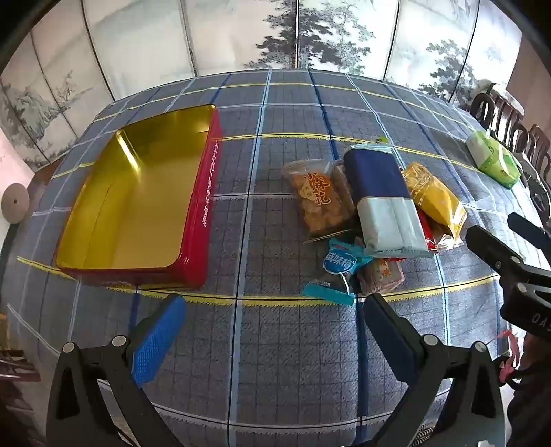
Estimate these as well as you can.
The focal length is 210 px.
Estimate how far from the lens the surface at (219, 127) is.
10.1 inches
Estimate how far from the lens the surface at (173, 287) is.
6.5 inches
Estimate how far from the lens the surface at (437, 305) is.
6.1 inches
Estimate how far from the lens the surface at (346, 160) is.
7.3 inches
